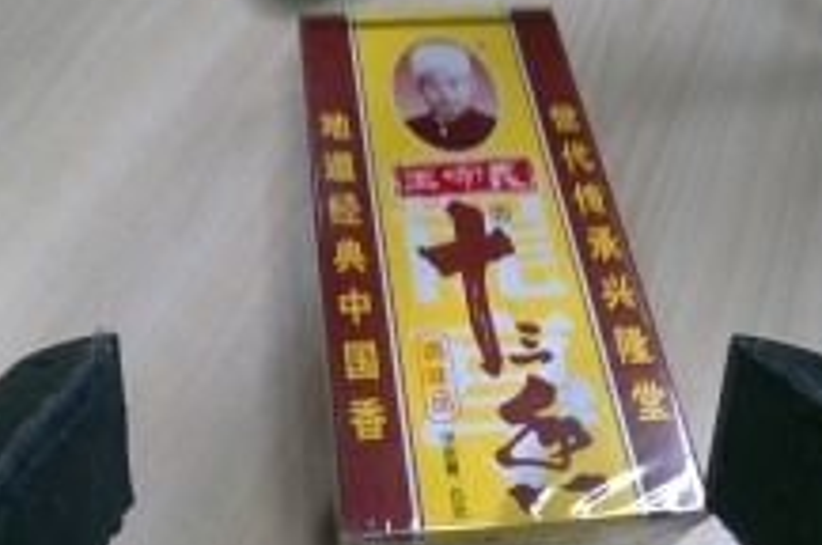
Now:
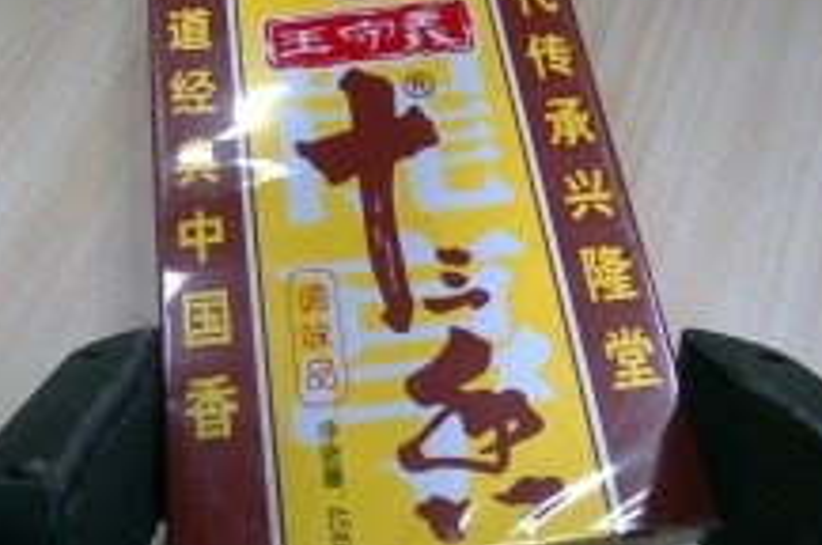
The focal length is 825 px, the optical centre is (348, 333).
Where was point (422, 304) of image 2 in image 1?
[508, 359]
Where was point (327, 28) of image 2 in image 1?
[436, 171]
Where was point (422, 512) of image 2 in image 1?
[513, 494]
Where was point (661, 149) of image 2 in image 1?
[661, 268]
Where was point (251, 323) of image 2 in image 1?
[392, 365]
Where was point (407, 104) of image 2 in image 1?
[493, 225]
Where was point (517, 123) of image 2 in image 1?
[568, 242]
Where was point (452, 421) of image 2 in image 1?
[531, 436]
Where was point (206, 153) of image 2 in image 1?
[355, 250]
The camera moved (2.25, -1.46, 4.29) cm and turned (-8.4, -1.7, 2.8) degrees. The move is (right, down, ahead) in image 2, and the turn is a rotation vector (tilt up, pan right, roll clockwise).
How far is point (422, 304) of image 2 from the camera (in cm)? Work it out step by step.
Match in image 1: (508, 359)
Lens distortion: small
With the camera's turn undone = (508, 359) rotated by (8.4, 1.7, -2.8) degrees = (533, 229)
Shift in x = 533 - 422 = 111 px
Pixels from centre = 533 - 348 = 185 px
Depth = (focal length * move right - pixels from centre * move ahead) / shift = (825 * 2.25 - 185 * 4.29) / 111 = (1856.25 - 793.65) / 111 = 1062.6 / 111 = 9.6 cm
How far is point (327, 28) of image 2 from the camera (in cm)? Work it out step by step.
Match in image 1: (436, 171)
Lens distortion: small
With the camera's turn undone = (436, 171) rotated by (8.4, 1.7, -2.8) degrees = (454, 35)
Shift in x = 454 - 327 = 127 px
Pixels from centre = 454 - 348 = 106 px
Depth = (focal length * move right - pixels from centre * move ahead) / shift = (825 * 2.25 - 106 * 4.29) / 127 = (1856.25 - 454.74) / 127 = 1401.51 / 127 = 11.0 cm
